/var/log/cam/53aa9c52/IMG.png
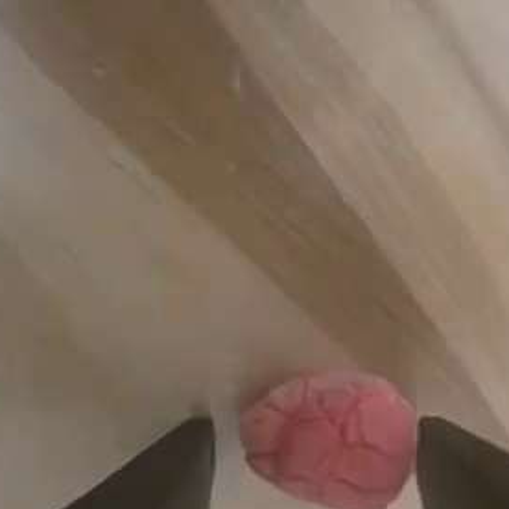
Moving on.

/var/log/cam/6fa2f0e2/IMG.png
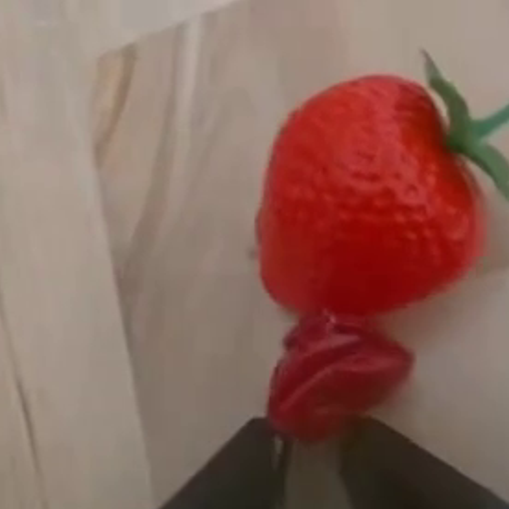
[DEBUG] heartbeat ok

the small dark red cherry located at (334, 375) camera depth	0.087 metres
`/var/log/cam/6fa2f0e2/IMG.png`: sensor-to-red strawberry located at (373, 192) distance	0.082 metres
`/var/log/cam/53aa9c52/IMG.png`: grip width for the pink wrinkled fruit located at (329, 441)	0.028 metres
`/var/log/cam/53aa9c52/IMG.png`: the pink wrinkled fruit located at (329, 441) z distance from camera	0.095 metres
